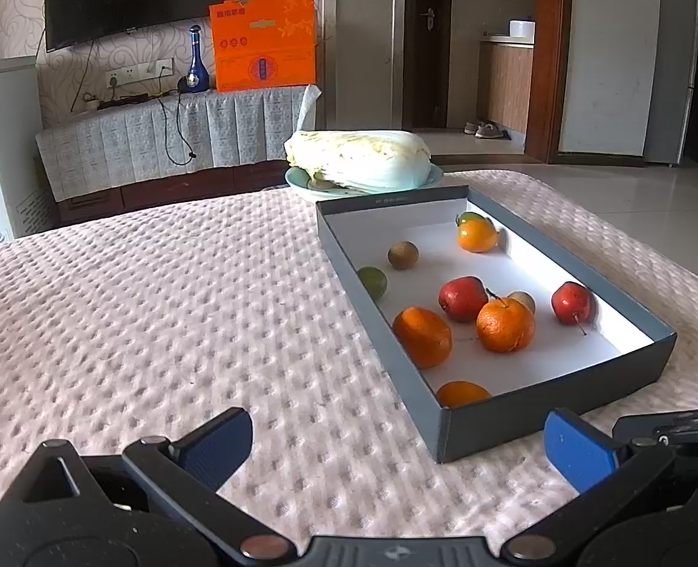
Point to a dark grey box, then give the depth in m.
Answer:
(498, 430), 0.216 m

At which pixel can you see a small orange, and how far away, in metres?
[476, 235], 0.414 metres

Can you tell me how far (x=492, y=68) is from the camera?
3146 millimetres

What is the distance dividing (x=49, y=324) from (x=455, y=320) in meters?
0.362

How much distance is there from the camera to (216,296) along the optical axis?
1.247ft

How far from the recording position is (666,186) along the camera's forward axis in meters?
2.377

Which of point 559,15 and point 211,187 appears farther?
point 559,15

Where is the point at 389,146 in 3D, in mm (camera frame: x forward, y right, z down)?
(526, 46, -165)

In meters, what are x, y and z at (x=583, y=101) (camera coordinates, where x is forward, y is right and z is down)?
(2.373, 1.422, -1.161)

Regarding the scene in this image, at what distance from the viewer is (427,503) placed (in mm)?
197

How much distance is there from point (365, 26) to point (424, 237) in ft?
6.287

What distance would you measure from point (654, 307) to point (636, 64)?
2930 mm

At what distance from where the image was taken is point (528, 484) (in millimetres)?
199

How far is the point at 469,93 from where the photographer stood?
11.170 feet

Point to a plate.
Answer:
(322, 190)

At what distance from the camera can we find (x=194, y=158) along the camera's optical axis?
1.725 metres

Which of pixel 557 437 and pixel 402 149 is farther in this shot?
pixel 402 149

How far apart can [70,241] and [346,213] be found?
0.373m

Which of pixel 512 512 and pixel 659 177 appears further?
pixel 659 177

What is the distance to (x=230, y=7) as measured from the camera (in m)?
1.450
